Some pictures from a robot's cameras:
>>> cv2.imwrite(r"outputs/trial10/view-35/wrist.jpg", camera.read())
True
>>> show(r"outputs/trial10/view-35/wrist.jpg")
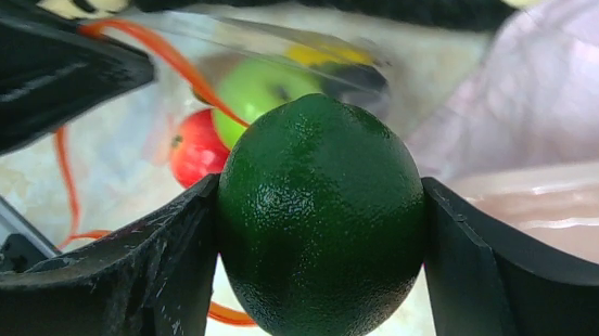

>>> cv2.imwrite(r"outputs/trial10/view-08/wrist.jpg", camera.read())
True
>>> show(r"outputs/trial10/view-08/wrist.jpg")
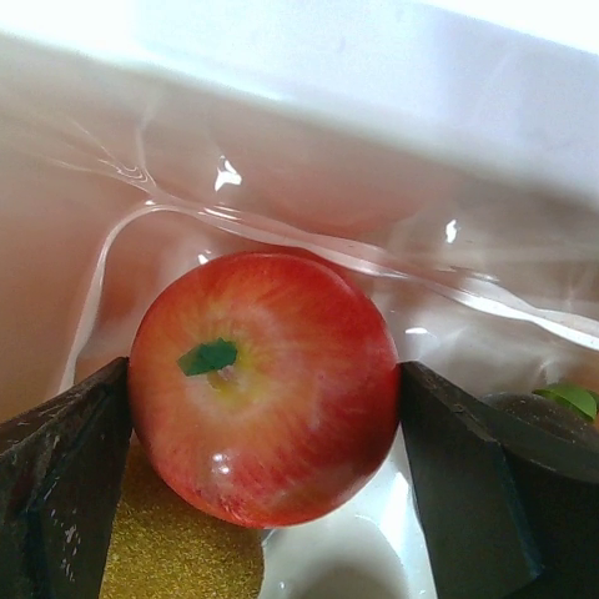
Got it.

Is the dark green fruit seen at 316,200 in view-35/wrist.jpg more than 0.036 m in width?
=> Yes
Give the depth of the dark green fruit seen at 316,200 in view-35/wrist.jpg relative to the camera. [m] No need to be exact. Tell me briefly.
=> I'd say 0.11 m.
